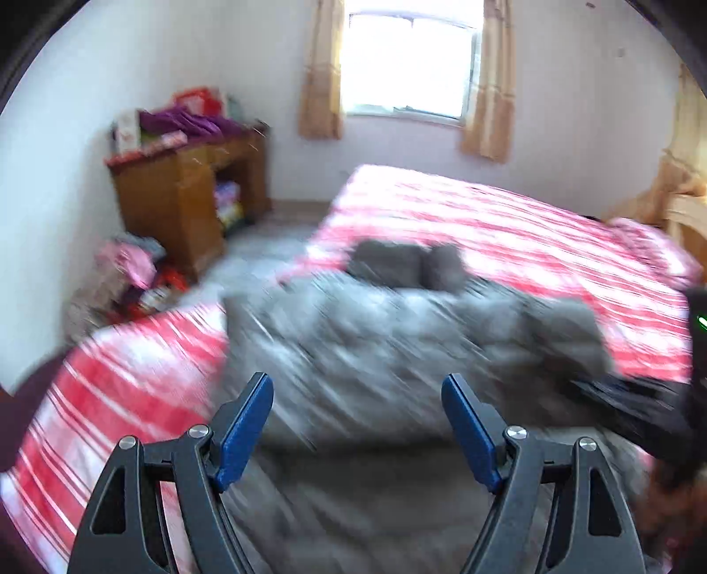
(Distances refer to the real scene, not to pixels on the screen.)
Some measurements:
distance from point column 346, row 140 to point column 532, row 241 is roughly 1.657 m
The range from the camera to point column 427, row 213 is 0.716 m.
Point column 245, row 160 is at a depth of 1.583 m.
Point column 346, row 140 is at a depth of 1.798 m.
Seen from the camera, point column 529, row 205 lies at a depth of 1.070 m.
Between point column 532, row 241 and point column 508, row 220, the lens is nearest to point column 532, row 241.
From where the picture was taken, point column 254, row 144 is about 1.611 m away.
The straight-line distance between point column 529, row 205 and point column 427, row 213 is 0.765 m.
